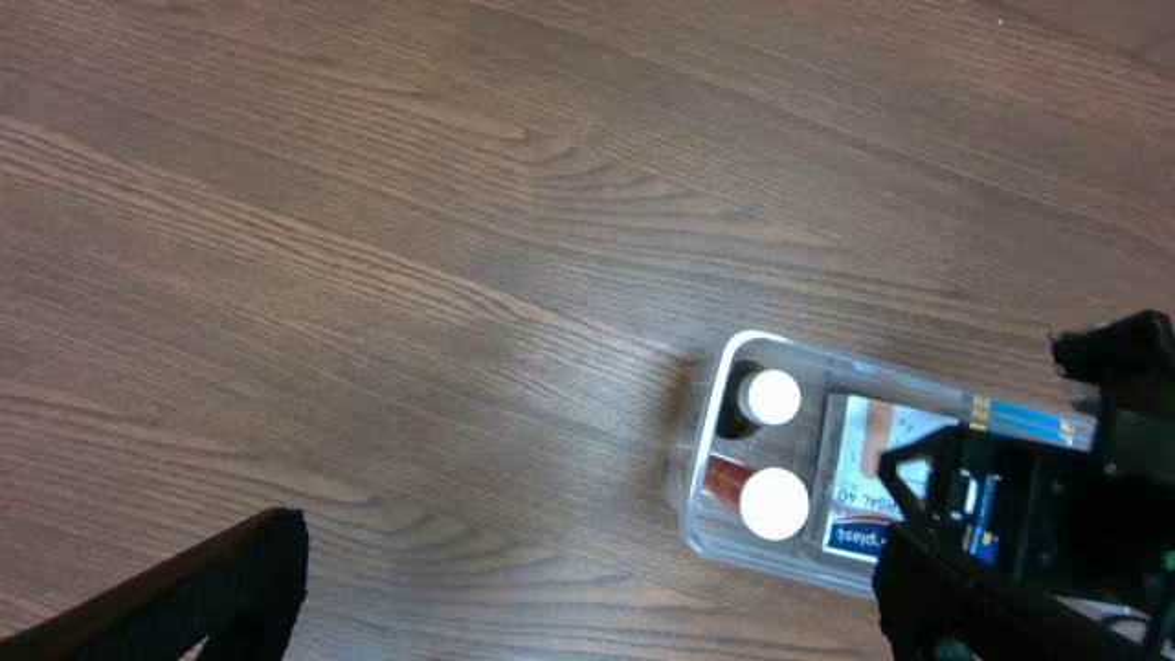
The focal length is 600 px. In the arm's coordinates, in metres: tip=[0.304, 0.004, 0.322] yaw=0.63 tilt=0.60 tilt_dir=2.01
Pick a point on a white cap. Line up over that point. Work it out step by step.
White cap: pixel (773, 502)
Where the gripper would land: (529, 440)
Error right in the picture ≈ 0.115 m
Error up in the picture ≈ -0.023 m
Picture right, in the arm's axes = (cos(yaw), sin(yaw)) = (cos(0.63), sin(0.63)) = (0.808, 0.589)
Picture up, in the arm's axes = (-sin(yaw), cos(yaw)) = (-0.589, 0.808)
Move = error right * picture right + error up * picture up = 0.115 * (0.808, 0.589) + (-0.023) * (-0.589, 0.808) = (0.106, 0.049) m
New position = tip + move = (0.304, 0.004) + (0.106, 0.049) = (0.410, 0.053) m
Distance to move = sqrt(0.106^2 + 0.049^2) = 0.117 m
Lined up before the move (within 0.02 m)? 0.117 >= 0.02, so no
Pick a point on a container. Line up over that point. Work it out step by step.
Container: pixel (794, 447)
Where the gripper would land: (529, 440)
Error right in the picture ≈ 0.193 m
Error up in the picture ≈ -0.005 m
Picture right, in the arm's axes = (cos(yaw), sin(yaw)) = (cos(0.63), sin(0.63)) = (0.808, 0.589)
Picture up, in the arm's axes = (-sin(yaw), cos(yaw)) = (-0.589, 0.808)
Move = error right * picture right + error up * picture up = 0.193 * (0.808, 0.589) + (-0.005) * (-0.589, 0.808) = (0.159, 0.110) m
New position = tip + move = (0.304, 0.004) + (0.159, 0.110) = (0.463, 0.114) m
Distance to move = sqrt(0.159^2 + 0.110^2) = 0.193 m
Lined up before the move (within 0.02 m)? 0.193 >= 0.02, so no
